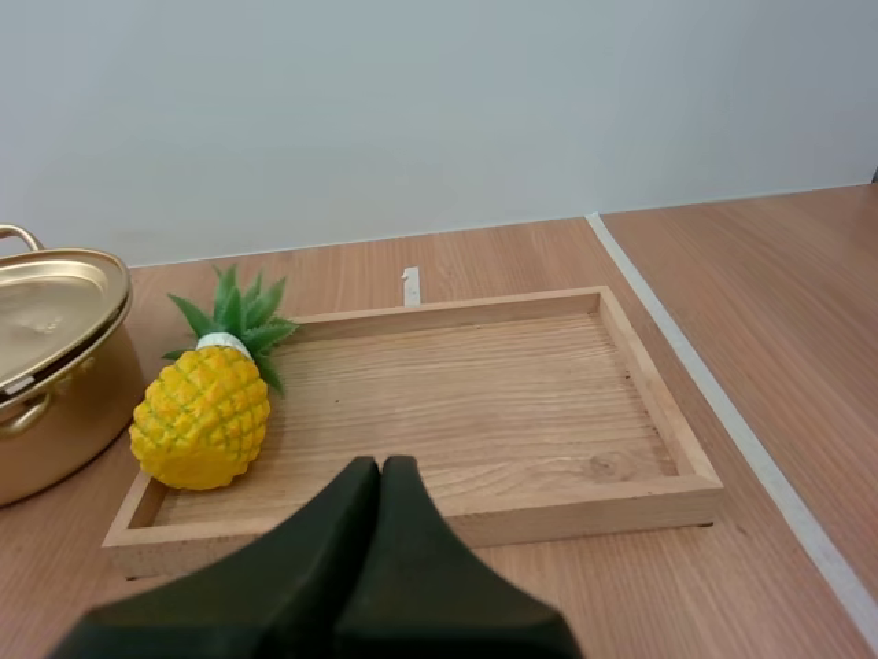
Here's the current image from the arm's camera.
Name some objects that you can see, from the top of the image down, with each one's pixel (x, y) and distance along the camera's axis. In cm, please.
1. gold pot lid: [52, 302]; 29.7 cm
2. gold metal pot: [72, 375]; 26.0 cm
3. wooden tray: [528, 418]; 27.8 cm
4. yellow toy pineapple: [200, 424]; 22.4 cm

